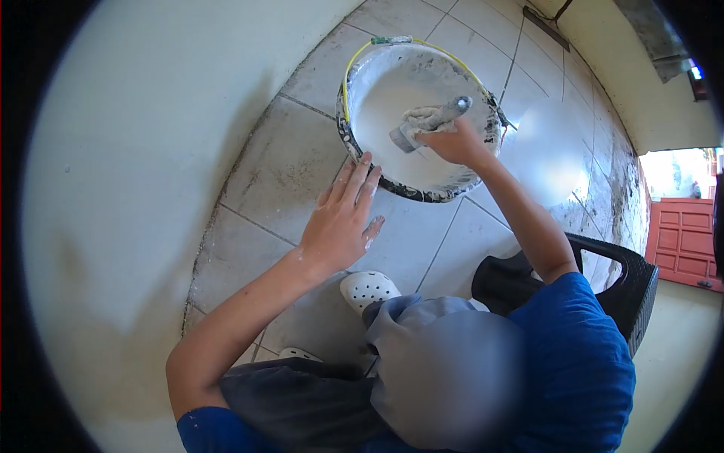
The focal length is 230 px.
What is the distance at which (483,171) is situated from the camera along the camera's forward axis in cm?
26.9

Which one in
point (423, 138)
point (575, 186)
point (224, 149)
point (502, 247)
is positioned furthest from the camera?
point (575, 186)

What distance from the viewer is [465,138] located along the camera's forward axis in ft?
0.877

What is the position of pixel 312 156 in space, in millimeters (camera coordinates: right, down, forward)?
(-154, -159, 511)

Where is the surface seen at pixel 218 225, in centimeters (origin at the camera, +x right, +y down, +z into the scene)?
(-39.1, 0.2, 47.2)

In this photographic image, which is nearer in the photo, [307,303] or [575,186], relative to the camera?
[307,303]

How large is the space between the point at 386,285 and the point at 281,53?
58.5cm

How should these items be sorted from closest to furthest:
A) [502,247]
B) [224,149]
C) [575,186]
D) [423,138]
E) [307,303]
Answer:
1. [423,138]
2. [224,149]
3. [307,303]
4. [502,247]
5. [575,186]

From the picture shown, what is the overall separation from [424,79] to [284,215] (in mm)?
436

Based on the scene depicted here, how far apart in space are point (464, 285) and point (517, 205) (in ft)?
1.265

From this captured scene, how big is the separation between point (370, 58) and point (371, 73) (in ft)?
0.125

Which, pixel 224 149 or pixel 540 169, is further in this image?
pixel 540 169

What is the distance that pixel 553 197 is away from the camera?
2.193ft

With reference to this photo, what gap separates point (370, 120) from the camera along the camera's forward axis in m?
0.429

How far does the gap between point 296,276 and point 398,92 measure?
39.8 centimetres

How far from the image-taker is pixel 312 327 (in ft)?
1.727

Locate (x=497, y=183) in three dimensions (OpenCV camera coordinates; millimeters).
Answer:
(154, -53, 269)

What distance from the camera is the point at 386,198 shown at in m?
0.551

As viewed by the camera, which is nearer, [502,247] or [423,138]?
[423,138]

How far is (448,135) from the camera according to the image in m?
0.279

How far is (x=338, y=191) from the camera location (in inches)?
11.96

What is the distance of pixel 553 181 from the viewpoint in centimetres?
66.7

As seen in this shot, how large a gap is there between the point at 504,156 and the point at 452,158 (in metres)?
0.465
